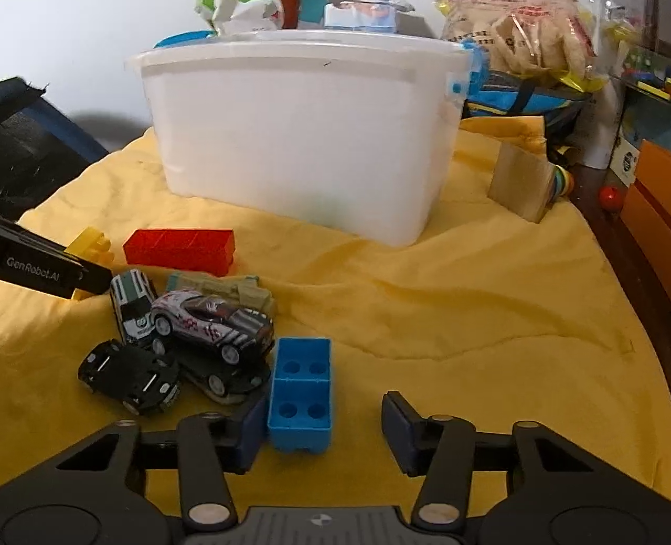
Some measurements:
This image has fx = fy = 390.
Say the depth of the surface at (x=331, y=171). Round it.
Roughly 26 cm

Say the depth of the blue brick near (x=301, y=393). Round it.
Roughly 14 cm

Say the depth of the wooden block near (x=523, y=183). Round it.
Roughly 32 cm

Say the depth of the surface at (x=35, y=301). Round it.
Roughly 22 cm

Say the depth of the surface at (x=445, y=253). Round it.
Roughly 27 cm

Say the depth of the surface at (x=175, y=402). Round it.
Roughly 16 cm

